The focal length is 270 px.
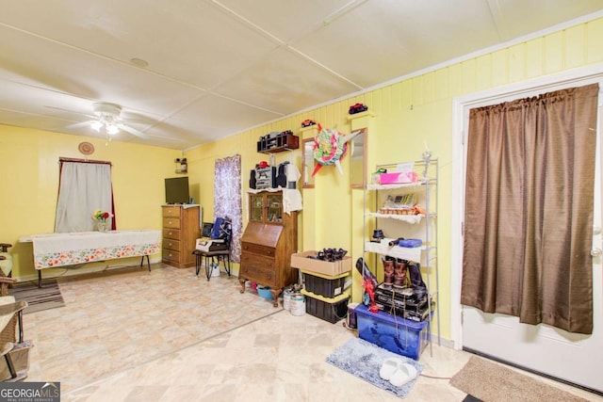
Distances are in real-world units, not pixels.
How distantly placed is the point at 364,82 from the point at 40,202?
5458 millimetres

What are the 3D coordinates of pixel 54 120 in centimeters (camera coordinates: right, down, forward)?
(-363, -118, 402)

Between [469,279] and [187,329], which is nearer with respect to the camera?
[469,279]

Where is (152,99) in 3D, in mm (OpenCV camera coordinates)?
(-1748, -1191, 3207)

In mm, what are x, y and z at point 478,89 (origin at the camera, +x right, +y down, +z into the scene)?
(1444, -909, 2240)

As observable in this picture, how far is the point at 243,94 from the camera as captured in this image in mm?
3094

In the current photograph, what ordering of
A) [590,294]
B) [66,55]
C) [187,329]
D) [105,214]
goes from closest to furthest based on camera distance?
[590,294] < [66,55] < [187,329] < [105,214]

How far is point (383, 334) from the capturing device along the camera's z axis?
2354 mm

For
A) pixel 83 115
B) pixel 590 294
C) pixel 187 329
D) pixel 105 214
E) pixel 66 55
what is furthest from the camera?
pixel 105 214

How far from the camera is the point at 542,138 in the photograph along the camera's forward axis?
77.9 inches

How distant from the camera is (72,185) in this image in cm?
484

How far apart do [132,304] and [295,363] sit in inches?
95.4

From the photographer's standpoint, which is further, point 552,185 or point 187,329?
point 187,329

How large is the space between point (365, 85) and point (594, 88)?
1710 mm

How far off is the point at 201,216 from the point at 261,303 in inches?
110

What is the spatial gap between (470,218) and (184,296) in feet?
11.6

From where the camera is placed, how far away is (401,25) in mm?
1904

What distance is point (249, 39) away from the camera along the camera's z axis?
205 cm

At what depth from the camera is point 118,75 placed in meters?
2.61

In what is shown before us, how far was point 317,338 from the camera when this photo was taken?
2561 mm

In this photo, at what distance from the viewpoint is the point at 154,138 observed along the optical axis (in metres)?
5.13

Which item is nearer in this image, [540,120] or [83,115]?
[540,120]

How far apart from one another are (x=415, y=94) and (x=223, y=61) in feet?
5.82
